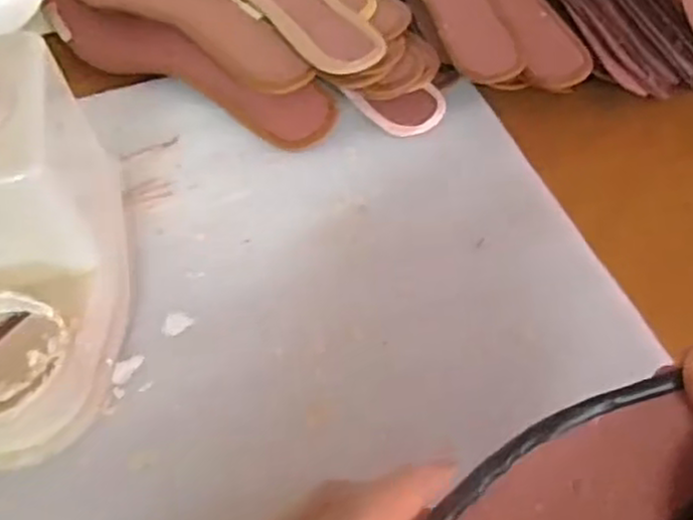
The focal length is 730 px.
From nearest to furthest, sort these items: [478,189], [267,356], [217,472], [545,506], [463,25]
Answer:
[545,506], [217,472], [267,356], [478,189], [463,25]

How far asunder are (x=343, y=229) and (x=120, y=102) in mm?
190

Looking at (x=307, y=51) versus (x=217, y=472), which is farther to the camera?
(x=307, y=51)

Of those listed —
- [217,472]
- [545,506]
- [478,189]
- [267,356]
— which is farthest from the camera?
[478,189]

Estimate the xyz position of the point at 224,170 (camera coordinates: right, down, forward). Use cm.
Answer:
(-7.8, -6.1, 51.7)

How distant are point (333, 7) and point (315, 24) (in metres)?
0.019

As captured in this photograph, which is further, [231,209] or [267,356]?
[231,209]

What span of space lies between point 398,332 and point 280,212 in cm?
12.6

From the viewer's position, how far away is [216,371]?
0.426 metres

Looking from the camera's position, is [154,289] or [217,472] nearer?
[217,472]

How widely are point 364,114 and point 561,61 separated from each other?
0.147m

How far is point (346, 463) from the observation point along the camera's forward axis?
14.91 inches

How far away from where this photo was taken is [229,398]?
415 millimetres

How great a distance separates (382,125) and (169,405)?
0.765ft

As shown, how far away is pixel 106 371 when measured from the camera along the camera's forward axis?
0.425 meters

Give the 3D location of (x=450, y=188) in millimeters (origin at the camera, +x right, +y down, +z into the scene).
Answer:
(71, -48, 483)

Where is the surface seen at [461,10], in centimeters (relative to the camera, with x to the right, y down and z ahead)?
(8.7, -18.7, 53.5)

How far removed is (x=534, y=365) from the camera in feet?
1.305

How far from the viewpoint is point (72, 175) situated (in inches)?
16.71

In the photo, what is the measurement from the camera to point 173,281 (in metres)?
0.463

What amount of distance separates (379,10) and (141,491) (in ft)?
1.155

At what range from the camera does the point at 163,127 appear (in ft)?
1.759

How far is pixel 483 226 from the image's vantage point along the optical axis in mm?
460
